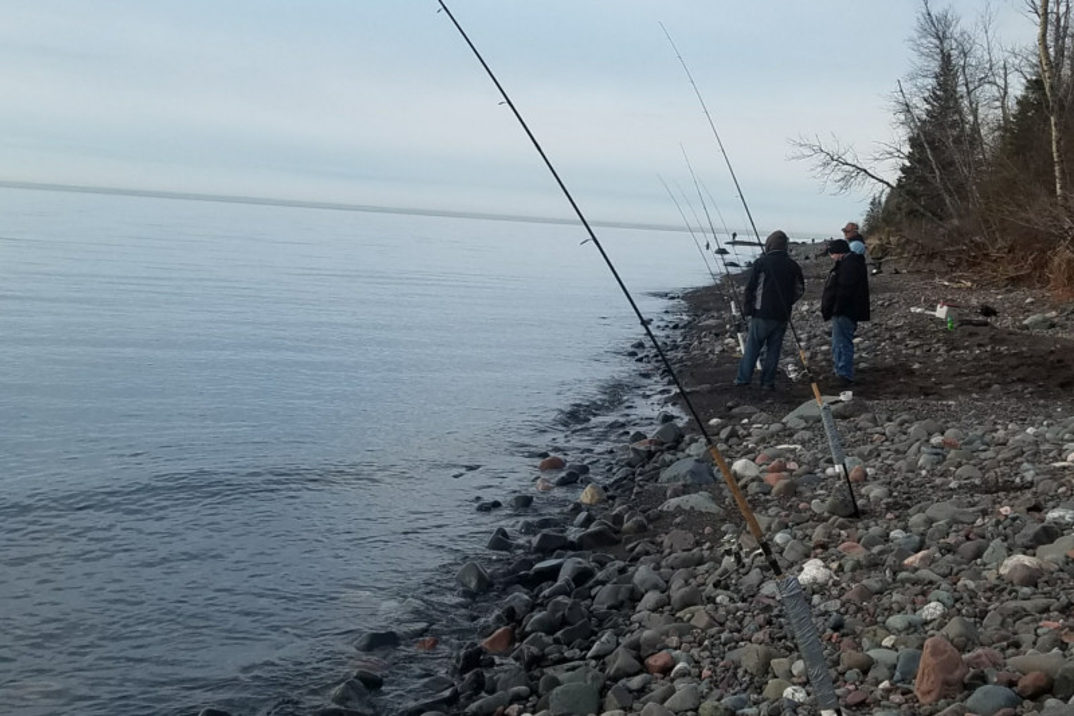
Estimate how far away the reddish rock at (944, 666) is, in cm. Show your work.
Edge pixels: (937, 635), (937, 702)
Actual span ≈ 26.4 cm
Span in pixels = 702 − 635 = 67 px
Focal length ≈ 960 px
Depth = focal length × actual span ÷ span in pixels = 960 × 26.4 ÷ 67 = 378.3 cm
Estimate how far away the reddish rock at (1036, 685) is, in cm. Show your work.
Edge pixels: (1016, 685), (1053, 685)
Actual span ≈ 14.0 cm
Span in pixels = 1053 − 1016 = 37 px
Depth = focal length × actual span ÷ span in pixels = 960 × 14.0 ÷ 37 = 363.2 cm
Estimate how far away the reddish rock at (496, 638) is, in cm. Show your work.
Edge pixels: (484, 650), (513, 627)
Actual span ≈ 22.2 cm
Span in pixels = √((513 − 484)² + (650 − 627)²) = 37 px
Depth = focal length × actual span ÷ span in pixels = 960 × 22.2 ÷ 37 = 576.0 cm
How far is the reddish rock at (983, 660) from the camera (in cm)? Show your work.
Edge pixels: (963, 659), (1003, 656)
Actual span ≈ 16.4 cm
Span in pixels = √((1003 − 963)² + (659 − 656)²) = 40 px
Depth = focal length × actual span ÷ span in pixels = 960 × 16.4 ÷ 40 = 393.6 cm
